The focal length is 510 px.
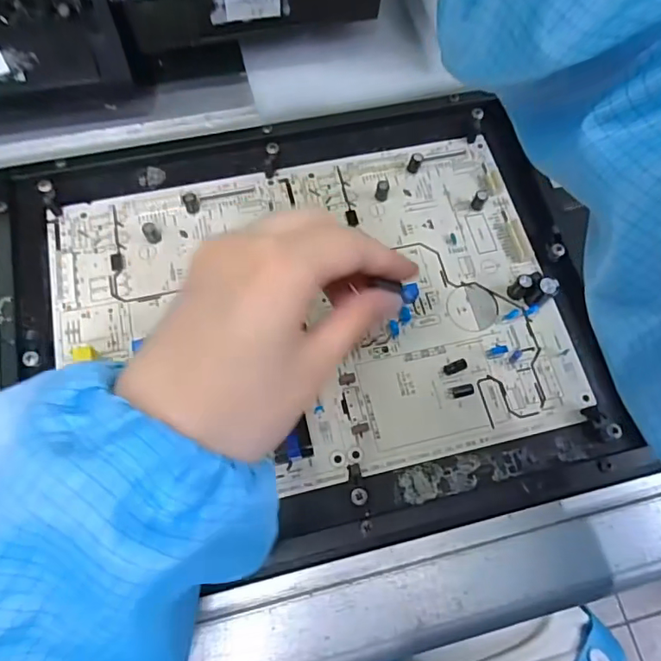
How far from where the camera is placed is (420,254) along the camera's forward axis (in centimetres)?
31.6

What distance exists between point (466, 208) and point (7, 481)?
285 millimetres

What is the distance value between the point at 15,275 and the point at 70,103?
113 mm

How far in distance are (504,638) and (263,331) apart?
379 mm

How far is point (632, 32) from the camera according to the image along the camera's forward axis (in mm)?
153

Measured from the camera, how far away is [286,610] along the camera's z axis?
23.7cm

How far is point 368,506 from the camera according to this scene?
26.3 cm

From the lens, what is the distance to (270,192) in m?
0.325

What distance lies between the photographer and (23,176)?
0.308 metres

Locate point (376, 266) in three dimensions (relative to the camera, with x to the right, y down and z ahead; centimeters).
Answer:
(1.8, -2.5, 20.0)

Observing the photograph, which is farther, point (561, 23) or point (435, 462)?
point (435, 462)

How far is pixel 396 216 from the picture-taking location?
0.325m

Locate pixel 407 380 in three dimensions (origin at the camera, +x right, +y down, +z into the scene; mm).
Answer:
(43, 28, 289)

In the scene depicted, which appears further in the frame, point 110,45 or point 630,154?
point 110,45

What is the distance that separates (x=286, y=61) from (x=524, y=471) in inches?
11.55

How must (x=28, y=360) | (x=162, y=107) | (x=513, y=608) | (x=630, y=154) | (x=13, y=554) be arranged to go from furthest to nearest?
(x=162, y=107), (x=28, y=360), (x=513, y=608), (x=630, y=154), (x=13, y=554)

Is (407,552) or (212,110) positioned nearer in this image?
(407,552)

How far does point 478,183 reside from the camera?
0.335 meters

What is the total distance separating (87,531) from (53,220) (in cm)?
24.1

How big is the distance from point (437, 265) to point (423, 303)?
0.027 m

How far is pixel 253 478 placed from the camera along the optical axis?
159mm

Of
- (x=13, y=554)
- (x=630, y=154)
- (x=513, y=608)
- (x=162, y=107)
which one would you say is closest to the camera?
(x=13, y=554)

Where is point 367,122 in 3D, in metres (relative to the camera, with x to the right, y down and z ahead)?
(0.024, -0.138, 0.342)
